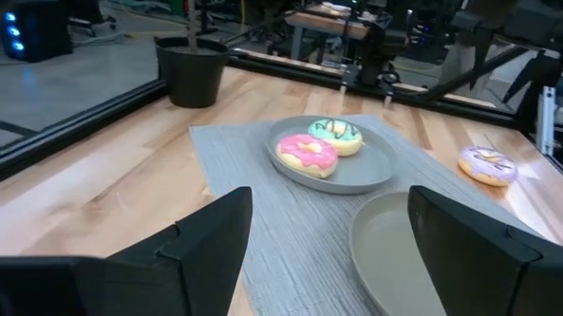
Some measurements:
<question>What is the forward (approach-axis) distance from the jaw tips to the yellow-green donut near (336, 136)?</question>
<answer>~332 millimetres</answer>
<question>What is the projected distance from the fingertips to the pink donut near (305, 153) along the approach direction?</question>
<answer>~269 millimetres</answer>
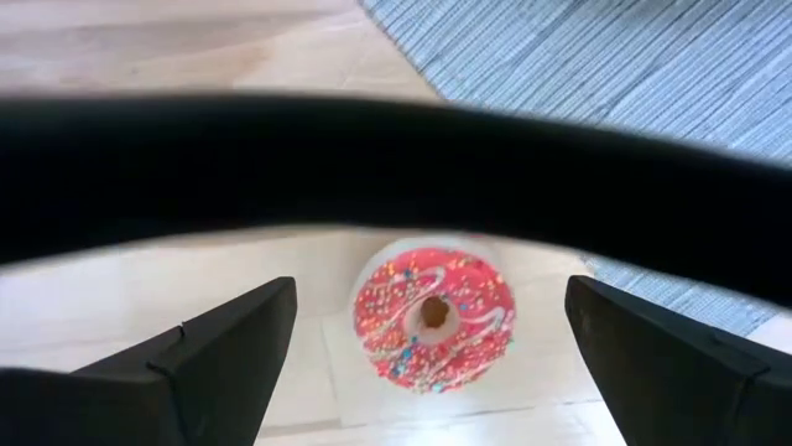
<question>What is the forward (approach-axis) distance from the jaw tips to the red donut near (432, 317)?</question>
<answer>~11 millimetres</answer>
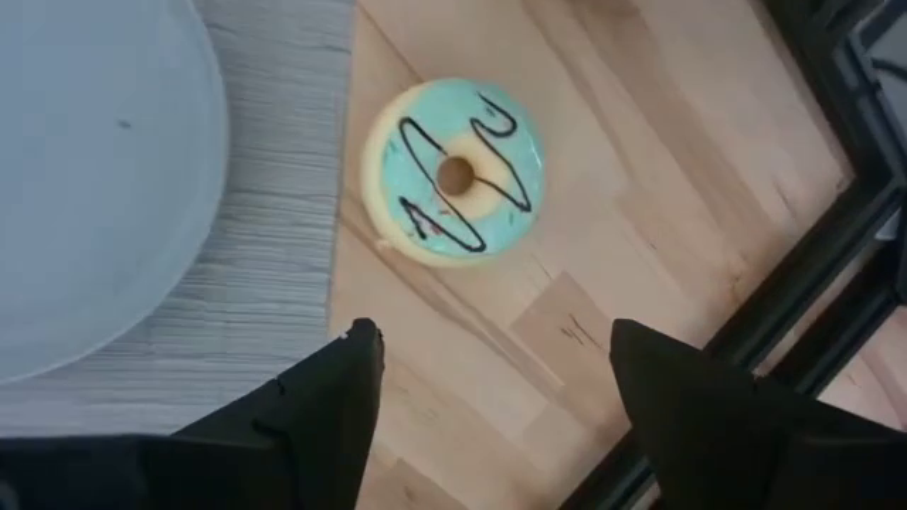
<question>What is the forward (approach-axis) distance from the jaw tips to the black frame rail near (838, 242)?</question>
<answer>~157 millimetres</answer>
